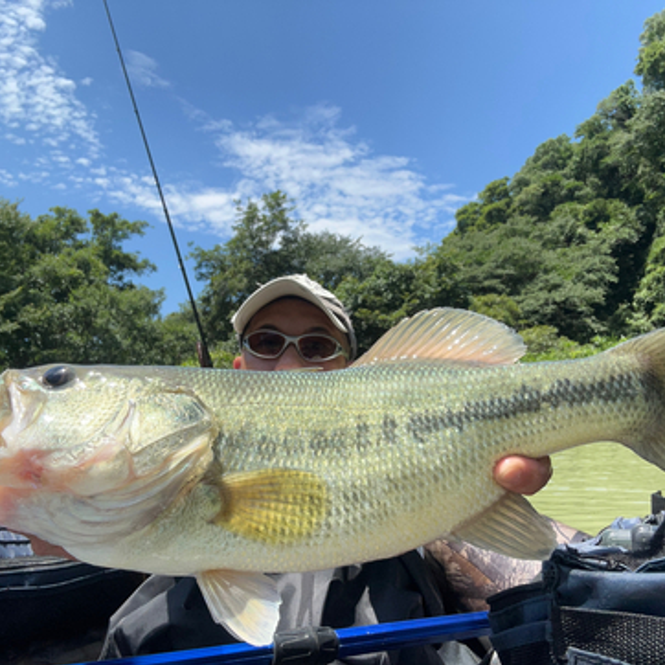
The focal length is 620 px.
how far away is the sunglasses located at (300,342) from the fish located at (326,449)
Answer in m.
0.390m
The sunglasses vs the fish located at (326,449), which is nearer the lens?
the fish
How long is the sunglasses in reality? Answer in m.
0.134m
